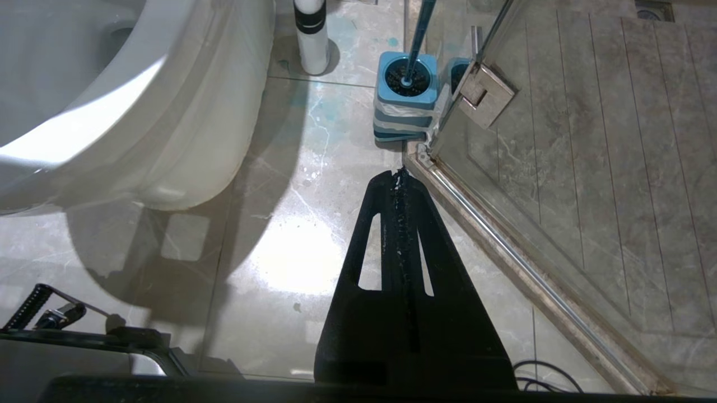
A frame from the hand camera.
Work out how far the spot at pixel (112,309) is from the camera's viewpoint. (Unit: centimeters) approximately 63.0 cm
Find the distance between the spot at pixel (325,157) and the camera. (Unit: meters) approximately 0.751 m
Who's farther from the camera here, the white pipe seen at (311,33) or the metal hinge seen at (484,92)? the white pipe
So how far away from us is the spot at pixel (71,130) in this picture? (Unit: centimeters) approximately 29.7 cm
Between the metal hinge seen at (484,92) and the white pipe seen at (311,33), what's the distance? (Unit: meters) approximately 0.381 m
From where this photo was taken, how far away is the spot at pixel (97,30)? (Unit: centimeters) approximately 52.6 cm
